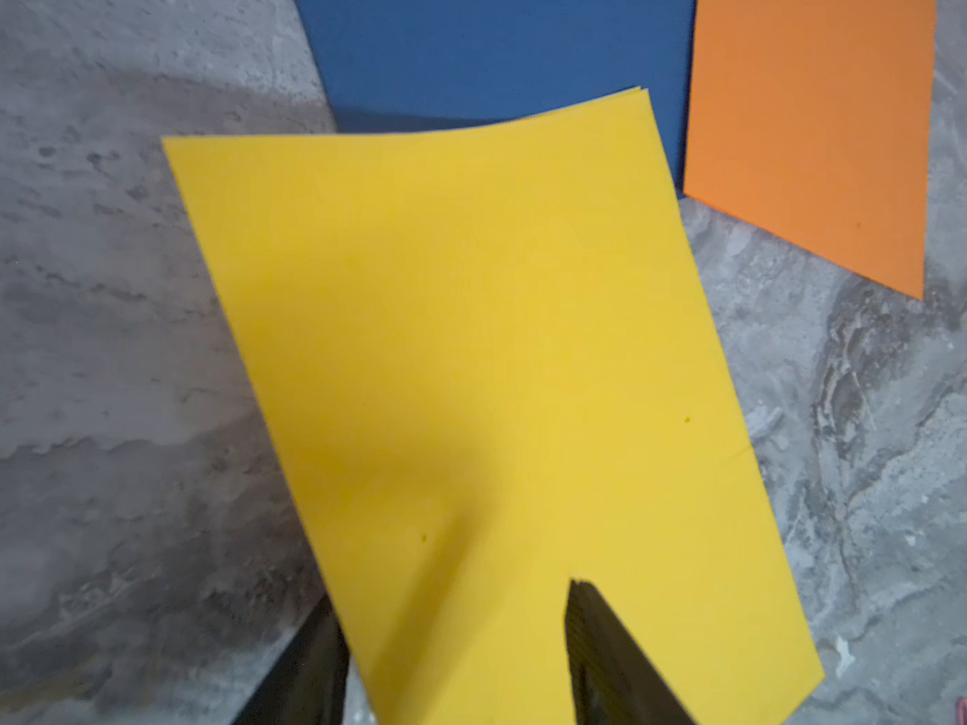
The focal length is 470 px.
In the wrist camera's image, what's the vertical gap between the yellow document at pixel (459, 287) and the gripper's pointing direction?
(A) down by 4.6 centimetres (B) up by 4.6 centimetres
(B) up by 4.6 centimetres
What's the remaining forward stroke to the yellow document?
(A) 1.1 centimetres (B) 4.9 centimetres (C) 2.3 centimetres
(B) 4.9 centimetres
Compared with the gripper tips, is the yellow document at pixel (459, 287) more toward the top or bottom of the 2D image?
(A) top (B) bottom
(A) top
